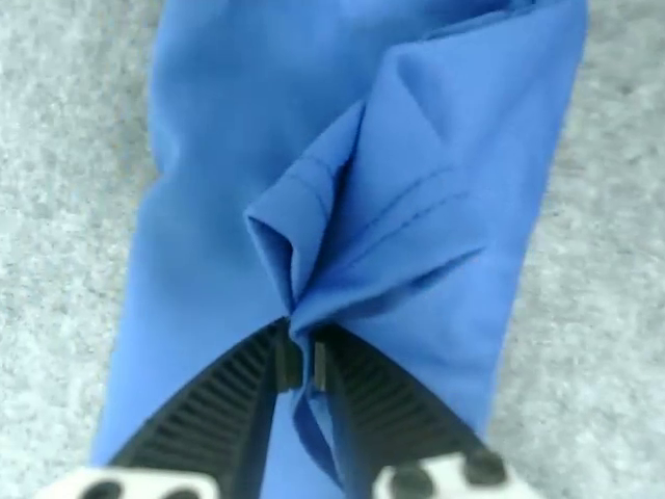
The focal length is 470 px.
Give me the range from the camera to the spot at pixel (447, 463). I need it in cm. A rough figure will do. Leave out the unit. 8
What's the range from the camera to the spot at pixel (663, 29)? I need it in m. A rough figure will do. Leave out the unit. 0.14
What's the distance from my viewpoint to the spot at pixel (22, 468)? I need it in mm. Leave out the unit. 209
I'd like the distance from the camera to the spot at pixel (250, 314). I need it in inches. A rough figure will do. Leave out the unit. 6
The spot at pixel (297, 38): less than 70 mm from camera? No.
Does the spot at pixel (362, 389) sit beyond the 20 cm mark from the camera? No.
